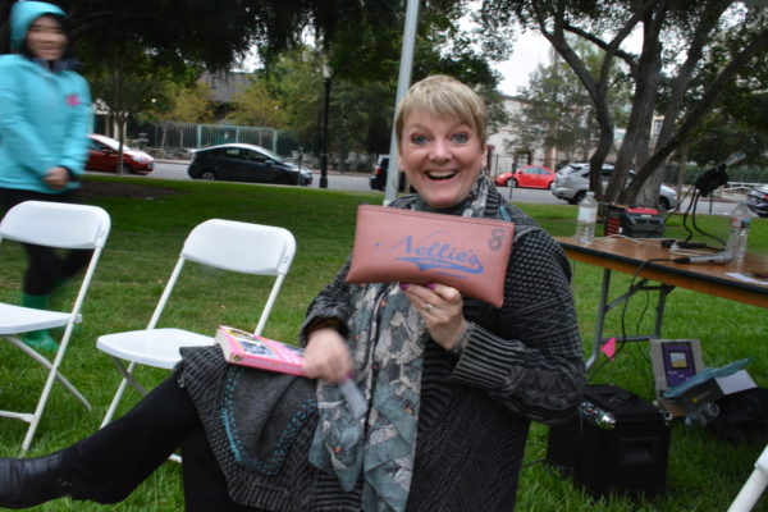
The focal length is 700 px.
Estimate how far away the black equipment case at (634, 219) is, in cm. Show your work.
Opposite edges: (604, 220), (664, 224)
Real span: about 35.9 cm
Apparent span = sqrt((664 - 604)^2 + (224 - 220)^2) = 60 px
Depth = focal length * real span / apparent span = 700 * 35.9 / 60 = 418.8 cm
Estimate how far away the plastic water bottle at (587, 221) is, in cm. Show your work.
Opposite edges: (590, 191), (582, 245)
Real span: about 29.5 cm
Apparent span = sqrt((590 - 582)^2 + (245 - 191)^2) = 55 px
Depth = focal length * real span / apparent span = 700 * 29.5 / 55 = 375.5 cm
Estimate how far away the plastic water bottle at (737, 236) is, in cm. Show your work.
Opposite edges: (743, 201), (733, 262)
Real span: about 29.6 cm
Apparent span = sqrt((743 - 733)^2 + (262 - 201)^2) = 62 px
Depth = focal length * real span / apparent span = 700 * 29.6 / 62 = 334.2 cm
